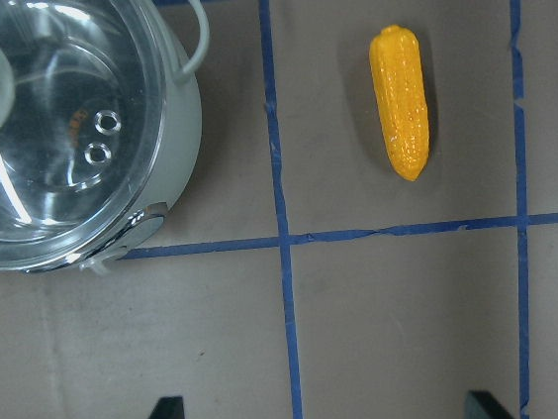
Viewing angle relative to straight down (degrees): 4
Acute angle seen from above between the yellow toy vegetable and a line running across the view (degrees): 81
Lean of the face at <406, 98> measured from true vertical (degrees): 88
